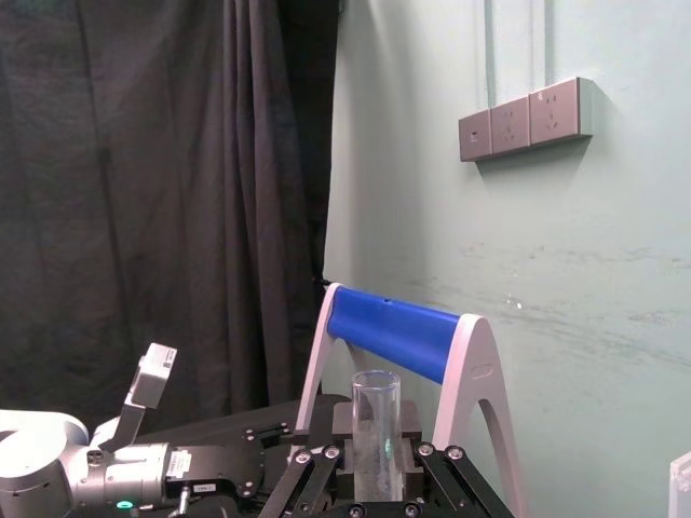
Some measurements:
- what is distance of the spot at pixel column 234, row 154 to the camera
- 1.105m
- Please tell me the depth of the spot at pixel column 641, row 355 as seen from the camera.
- 0.628m
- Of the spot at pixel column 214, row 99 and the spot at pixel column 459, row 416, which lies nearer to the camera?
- the spot at pixel column 459, row 416
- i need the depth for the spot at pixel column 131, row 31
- 1.122m
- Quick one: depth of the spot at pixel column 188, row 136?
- 1.198m
